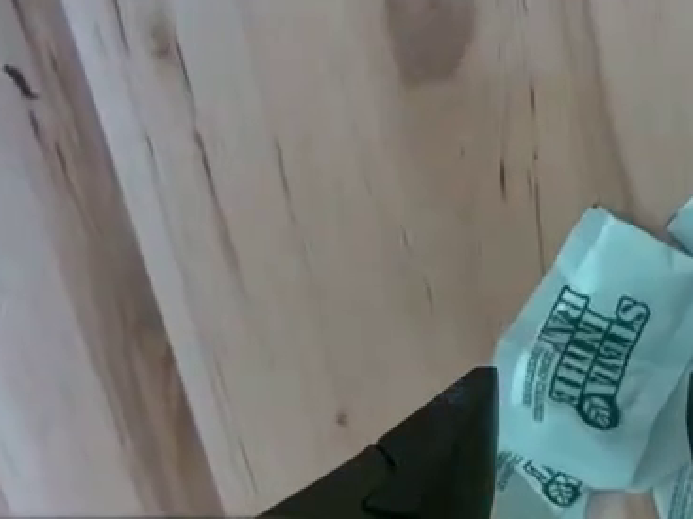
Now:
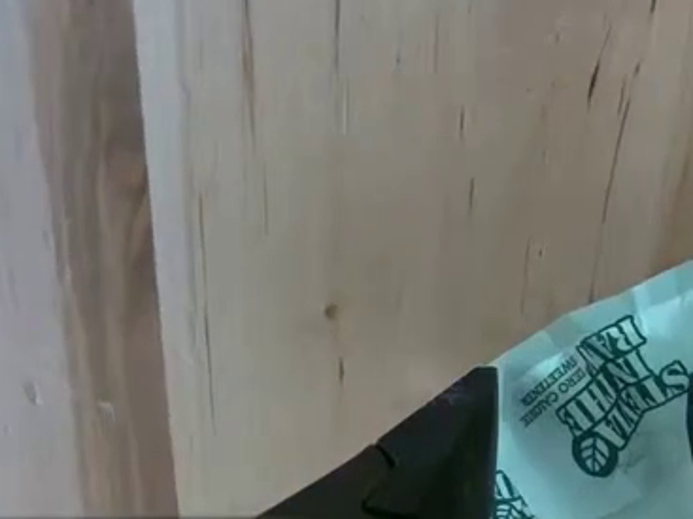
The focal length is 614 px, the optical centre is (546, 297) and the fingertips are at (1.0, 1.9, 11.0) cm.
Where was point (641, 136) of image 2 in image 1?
[554, 208]
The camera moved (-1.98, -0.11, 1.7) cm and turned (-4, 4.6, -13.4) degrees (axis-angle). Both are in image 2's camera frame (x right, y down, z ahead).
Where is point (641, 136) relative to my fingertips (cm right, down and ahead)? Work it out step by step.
In image 1: (554, 208)
Lens distortion: small
With the camera's turn undone = (554, 208) rotated by (4, -4.6, 13.4) degrees = (531, 163)
Shift in x = 531 − 641 = -110 px
Pixels from centre = 531 − 546 = -15 px
Depth = (focal length × move right − pixels from centre × move ahead) ÷ shift = (614 × (-1.98) − (-15) × 1.7) ÷ (-110) = (-1215.72 − (-25.5)) ÷ (-110) = -1190.22 ÷ (-110) = 10.8 cm
Right of the camera = (x − centre x) × depth ÷ focal length = (641 − 546) × 10.8 ÷ 614 = 1.7 cm
Down from the camera = (y − centre y) × depth ÷ focal length = (136 − 297) × 10.8 ÷ 614 = -2.8 cm
Offset = (right, down, depth) − fingertips = (1.7, -2.8, 10.8) − (1.0, 1.9, 11.0) = (0.7, -4.7, -0.2) cm
If I closed now, would that point be between the fingertips? no
